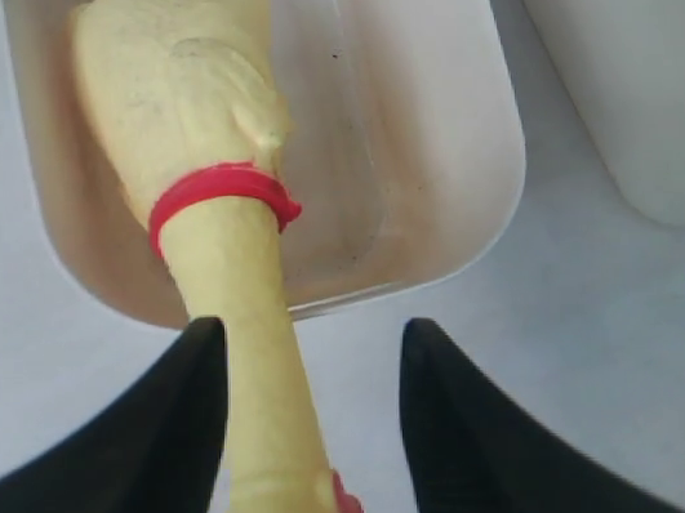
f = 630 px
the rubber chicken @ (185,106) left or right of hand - left
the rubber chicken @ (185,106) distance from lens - 22.8cm
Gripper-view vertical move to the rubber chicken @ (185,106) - up
